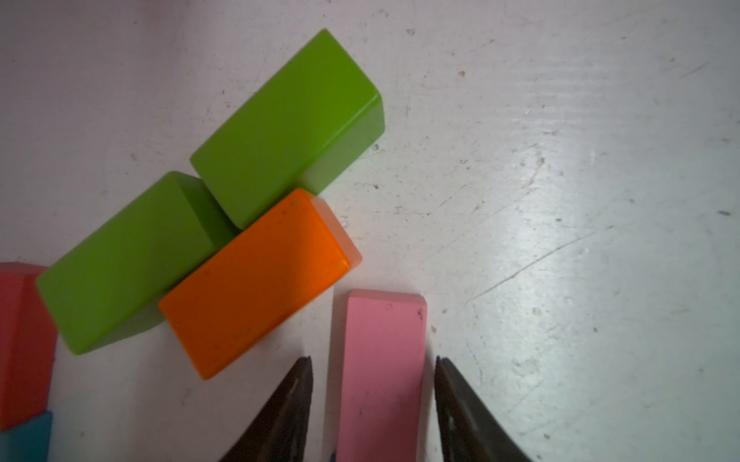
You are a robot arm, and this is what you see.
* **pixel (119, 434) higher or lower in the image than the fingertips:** lower
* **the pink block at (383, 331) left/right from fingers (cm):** 0.4 to the right
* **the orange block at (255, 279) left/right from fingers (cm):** 3.6 to the left
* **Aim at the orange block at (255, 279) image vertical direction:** up
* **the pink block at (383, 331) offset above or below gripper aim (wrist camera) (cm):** 1.6 up
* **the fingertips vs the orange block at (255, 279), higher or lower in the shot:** lower
